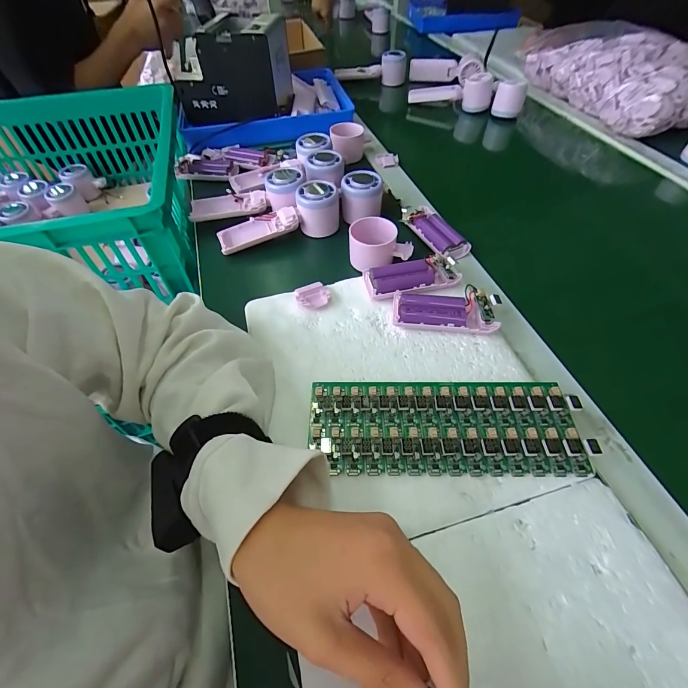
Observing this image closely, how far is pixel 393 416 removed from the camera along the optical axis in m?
0.303

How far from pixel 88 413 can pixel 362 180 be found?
39.9cm

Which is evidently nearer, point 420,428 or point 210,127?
point 420,428

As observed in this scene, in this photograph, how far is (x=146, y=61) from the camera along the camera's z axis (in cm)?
113.0

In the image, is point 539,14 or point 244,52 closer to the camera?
point 244,52

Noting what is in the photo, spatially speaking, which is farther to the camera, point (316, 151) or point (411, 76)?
point (411, 76)

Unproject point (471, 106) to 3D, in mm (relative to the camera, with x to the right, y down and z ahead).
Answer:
(258, -483, 717)

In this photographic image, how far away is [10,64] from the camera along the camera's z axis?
625 millimetres

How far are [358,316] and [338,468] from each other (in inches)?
6.54

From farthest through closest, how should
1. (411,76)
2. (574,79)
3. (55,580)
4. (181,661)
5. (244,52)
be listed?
(411,76) > (574,79) > (244,52) > (181,661) > (55,580)

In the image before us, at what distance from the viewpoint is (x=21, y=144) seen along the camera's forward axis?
0.670 meters

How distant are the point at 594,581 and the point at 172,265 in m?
0.554

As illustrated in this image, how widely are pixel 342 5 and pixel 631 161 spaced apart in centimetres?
105.7

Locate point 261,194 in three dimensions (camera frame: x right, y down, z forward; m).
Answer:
(-0.115, -0.208, 0.492)

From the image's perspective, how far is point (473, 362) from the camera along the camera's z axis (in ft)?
1.121

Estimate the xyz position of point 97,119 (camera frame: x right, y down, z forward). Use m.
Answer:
(-0.473, -0.432, 0.679)

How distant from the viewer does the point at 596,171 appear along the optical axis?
2.252 ft

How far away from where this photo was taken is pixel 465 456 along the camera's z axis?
279 millimetres

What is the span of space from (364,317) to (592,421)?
0.231m

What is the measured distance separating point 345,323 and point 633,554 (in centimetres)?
29.0

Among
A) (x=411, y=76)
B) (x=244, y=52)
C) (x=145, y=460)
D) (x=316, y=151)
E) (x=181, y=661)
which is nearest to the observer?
(x=181, y=661)

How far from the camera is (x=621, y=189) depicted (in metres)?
0.699

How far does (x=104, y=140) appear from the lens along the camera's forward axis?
2.313 ft
